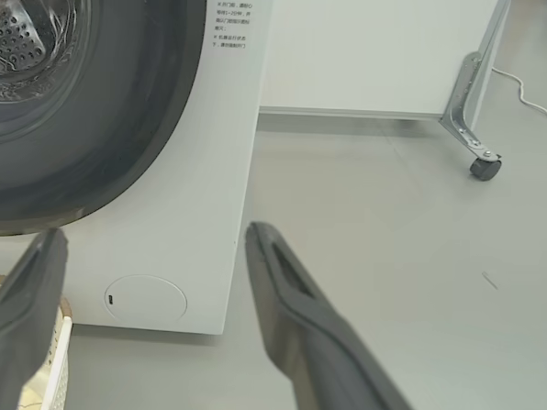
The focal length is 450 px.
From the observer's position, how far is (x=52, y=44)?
399 millimetres

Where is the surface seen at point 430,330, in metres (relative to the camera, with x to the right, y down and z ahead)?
(0.222, 0.183, 0.759)

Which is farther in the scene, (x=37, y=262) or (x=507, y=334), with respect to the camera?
(x=507, y=334)

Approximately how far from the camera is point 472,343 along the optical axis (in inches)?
29.68

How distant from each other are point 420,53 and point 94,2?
93.1cm

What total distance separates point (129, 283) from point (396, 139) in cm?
89.5

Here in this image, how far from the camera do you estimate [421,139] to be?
1.28 m

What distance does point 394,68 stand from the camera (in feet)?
3.76

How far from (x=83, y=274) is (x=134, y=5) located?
338 millimetres

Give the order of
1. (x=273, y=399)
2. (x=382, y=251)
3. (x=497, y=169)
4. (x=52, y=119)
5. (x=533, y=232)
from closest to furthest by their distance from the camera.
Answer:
1. (x=52, y=119)
2. (x=273, y=399)
3. (x=382, y=251)
4. (x=533, y=232)
5. (x=497, y=169)

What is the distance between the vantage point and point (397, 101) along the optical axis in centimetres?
120.3

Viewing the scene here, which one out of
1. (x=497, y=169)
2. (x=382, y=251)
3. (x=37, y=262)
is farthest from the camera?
(x=497, y=169)

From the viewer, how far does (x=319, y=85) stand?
113.6 cm

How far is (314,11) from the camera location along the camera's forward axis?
40.31 inches

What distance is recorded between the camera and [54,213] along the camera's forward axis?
426 mm

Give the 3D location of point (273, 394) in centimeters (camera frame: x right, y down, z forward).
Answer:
(-0.3, 24.0, 61.3)

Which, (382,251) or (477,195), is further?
(477,195)

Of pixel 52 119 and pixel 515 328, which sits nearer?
pixel 52 119

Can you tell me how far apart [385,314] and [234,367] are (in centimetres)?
26.2

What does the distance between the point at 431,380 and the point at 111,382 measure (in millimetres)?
423

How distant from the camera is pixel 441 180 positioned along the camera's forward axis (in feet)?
3.70

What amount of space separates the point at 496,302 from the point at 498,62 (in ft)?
4.35

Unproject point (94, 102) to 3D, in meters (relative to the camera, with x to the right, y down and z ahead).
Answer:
(-0.159, -0.092, 0.387)
